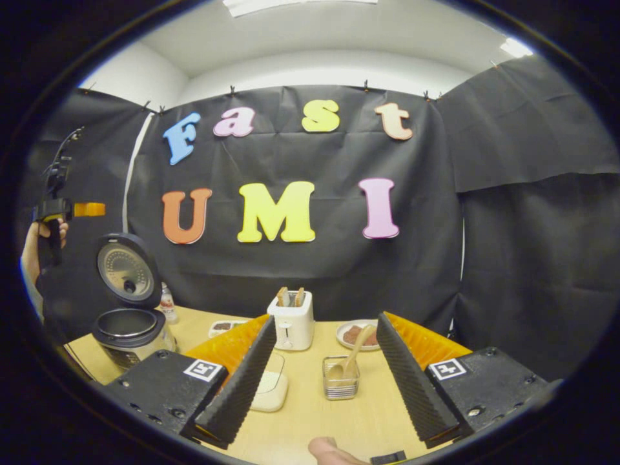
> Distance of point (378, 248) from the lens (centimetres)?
88.7
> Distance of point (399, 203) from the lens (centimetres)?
89.4
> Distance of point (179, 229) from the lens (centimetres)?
90.7
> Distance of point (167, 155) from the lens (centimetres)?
92.0
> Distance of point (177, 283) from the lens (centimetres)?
88.1
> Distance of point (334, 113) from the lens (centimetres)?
98.9
